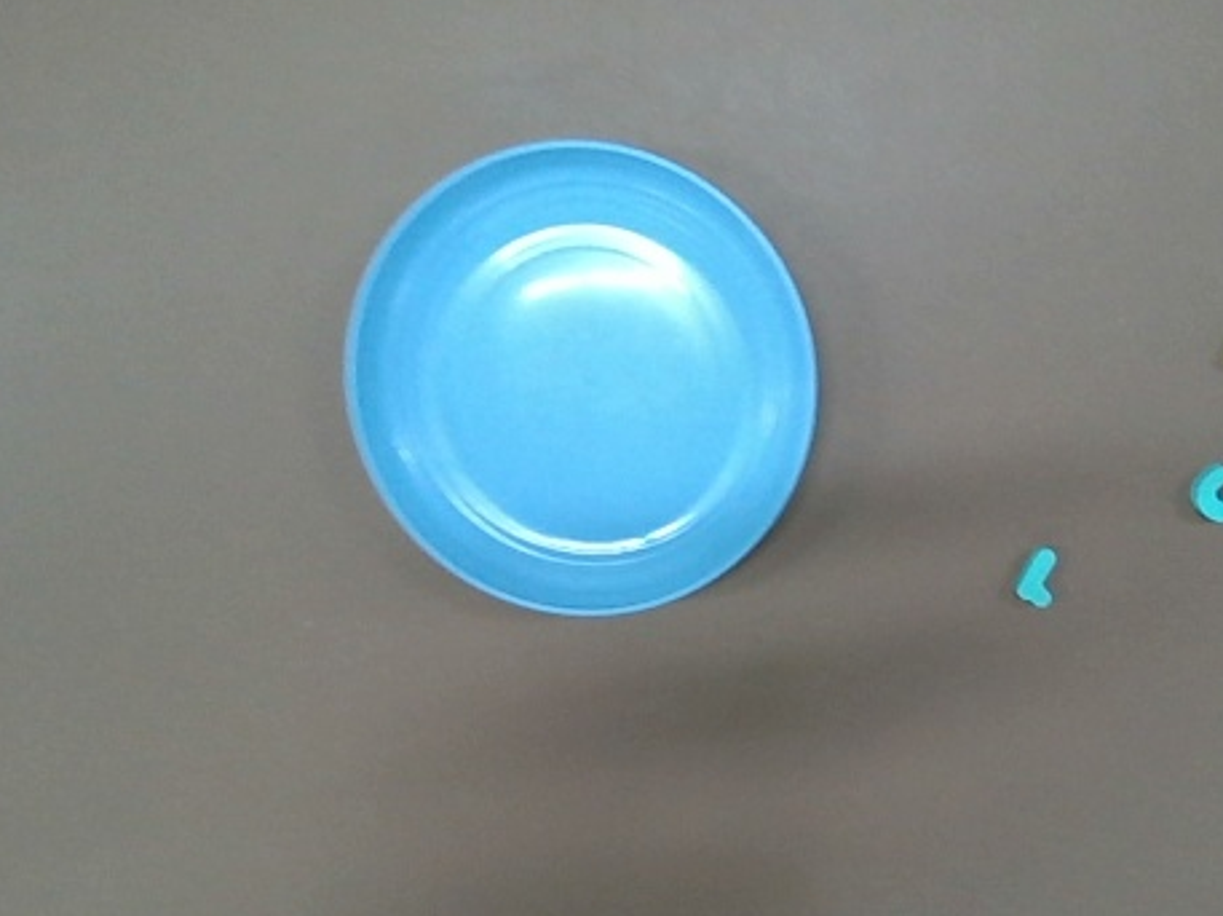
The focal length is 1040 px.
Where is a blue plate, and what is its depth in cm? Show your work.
Position in the image: (579, 354)
Endpoints: (580, 143), (580, 614)
Size in the image = 614 − 143 = 471 px
Actual size ≈ 19.8 cm
Depth = focal length × actual size ÷ size in the image = 1040 × 19.8 ÷ 471 = 43.7 cm
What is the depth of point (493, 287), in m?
0.446
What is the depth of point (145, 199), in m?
0.444
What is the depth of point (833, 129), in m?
0.432
